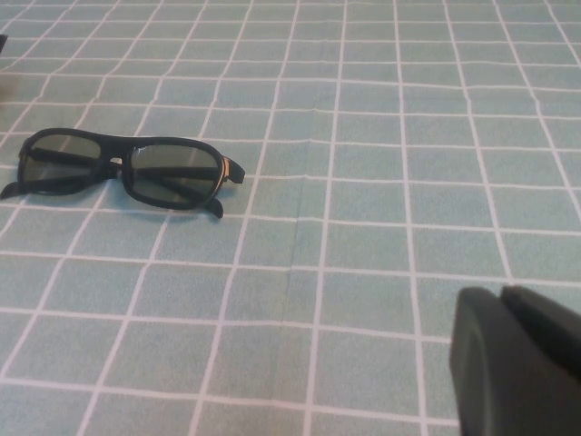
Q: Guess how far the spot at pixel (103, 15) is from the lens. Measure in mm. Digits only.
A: 581
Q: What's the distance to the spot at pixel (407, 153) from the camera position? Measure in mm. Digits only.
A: 386
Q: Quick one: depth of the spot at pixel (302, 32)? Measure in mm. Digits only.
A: 533
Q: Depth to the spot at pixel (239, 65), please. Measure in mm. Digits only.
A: 491
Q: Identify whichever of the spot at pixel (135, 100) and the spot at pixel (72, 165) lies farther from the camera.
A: spot at pixel (135, 100)
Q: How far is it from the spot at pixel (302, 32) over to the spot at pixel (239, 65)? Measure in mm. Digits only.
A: 84
